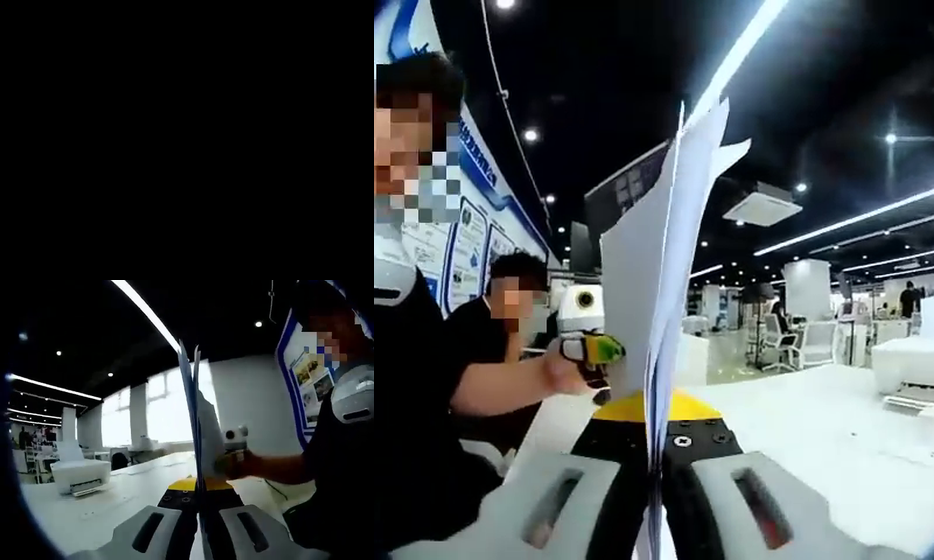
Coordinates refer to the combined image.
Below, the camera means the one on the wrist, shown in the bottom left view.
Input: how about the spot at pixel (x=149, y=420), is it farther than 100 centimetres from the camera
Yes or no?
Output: Yes.
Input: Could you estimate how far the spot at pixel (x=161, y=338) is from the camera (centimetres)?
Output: 205.6
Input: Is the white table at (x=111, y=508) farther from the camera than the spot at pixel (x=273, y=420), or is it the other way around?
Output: spot at pixel (x=273, y=420)
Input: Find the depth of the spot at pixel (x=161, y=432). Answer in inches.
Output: 108.5
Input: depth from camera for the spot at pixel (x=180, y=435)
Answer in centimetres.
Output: 260.8
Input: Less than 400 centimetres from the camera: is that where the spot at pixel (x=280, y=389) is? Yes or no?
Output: Yes.
